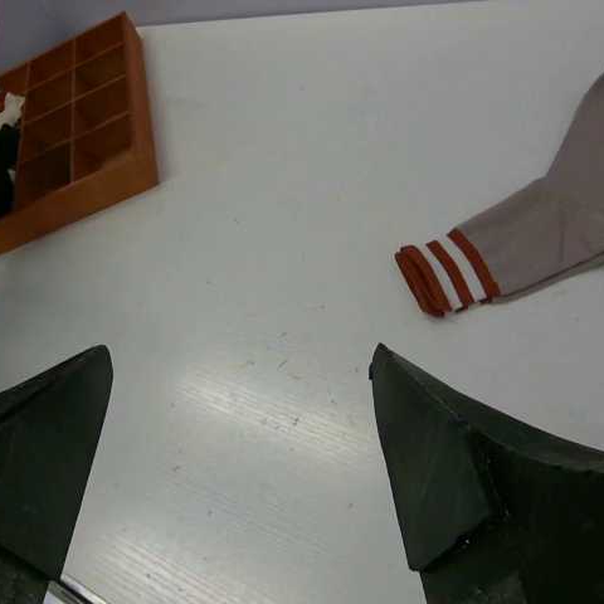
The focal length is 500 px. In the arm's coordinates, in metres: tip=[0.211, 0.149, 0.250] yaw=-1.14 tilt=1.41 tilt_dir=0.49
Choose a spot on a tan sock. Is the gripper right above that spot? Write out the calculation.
Tan sock: pixel (580, 217)
Going straight down, the gripper lands at: (376, 490)
Gap right in the picture ≈ 0.180 m
Gap up in the picture ≈ 0.189 m
Picture right, in the arm's axes = (cos(yaw), sin(yaw)) = (cos(-1.14), sin(-1.14)) = (0.418, -0.909)
Picture up, in the arm's axes = (-sin(yaw), cos(yaw)) = (0.909, 0.418)
Move = gap right × picture right + gap up × picture up = 0.180 × (0.418, -0.909) + 0.189 × (0.909, 0.418) = (0.247, -0.085) m
Target = tip + move = (0.211, 0.149) + (0.247, -0.085) = (0.458, 0.064) m
Length of the move = √(0.247² + (-0.085)²) = 0.261 m
Lined up (within 0.02 m)? 0.261 ≥ 0.02, so no
